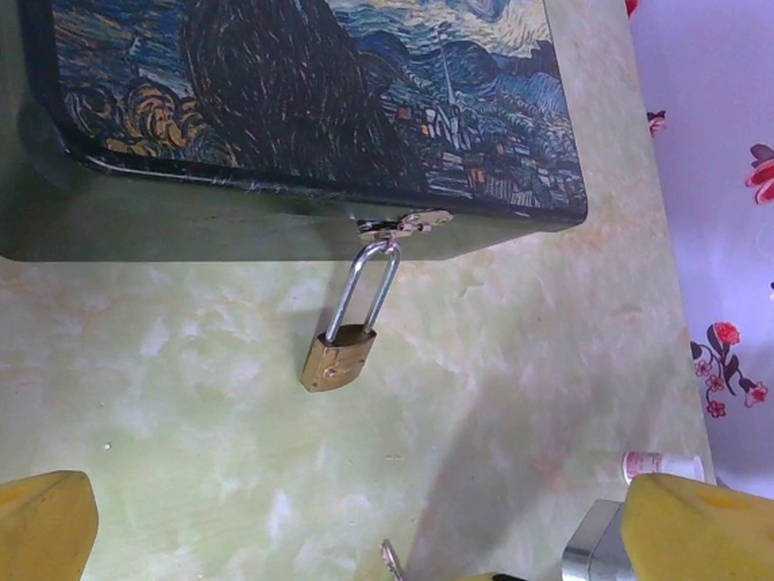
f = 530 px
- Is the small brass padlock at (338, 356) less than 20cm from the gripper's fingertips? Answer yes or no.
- yes
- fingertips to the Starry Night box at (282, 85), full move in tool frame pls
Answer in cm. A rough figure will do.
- left 2cm / up 5cm / forward 8cm
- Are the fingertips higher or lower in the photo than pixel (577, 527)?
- higher
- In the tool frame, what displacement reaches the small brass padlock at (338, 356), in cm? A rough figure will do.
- left 1cm / down 5cm / forward 11cm
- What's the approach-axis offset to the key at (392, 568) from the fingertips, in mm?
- ~87mm
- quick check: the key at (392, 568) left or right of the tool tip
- right
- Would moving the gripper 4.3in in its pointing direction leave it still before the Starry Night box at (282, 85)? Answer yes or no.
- no
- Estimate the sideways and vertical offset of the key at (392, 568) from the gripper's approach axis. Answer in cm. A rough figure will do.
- right 2cm / down 16cm
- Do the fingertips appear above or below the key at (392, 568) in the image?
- above
